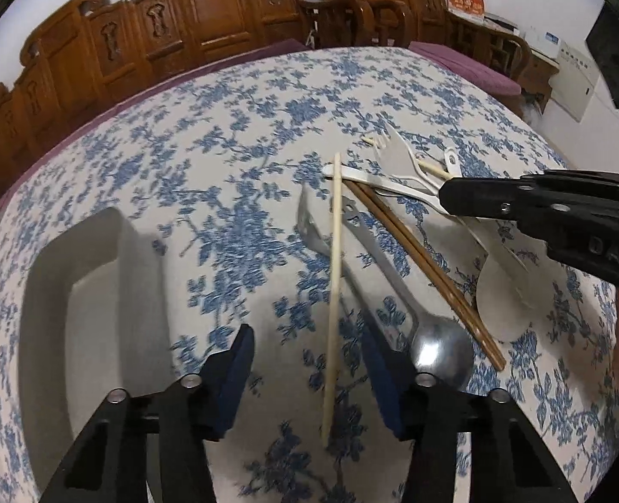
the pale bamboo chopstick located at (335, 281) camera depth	0.157 m
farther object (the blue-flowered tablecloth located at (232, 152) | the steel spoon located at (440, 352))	The blue-flowered tablecloth
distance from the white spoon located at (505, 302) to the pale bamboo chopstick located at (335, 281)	0.121 m
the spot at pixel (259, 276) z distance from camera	0.169 m
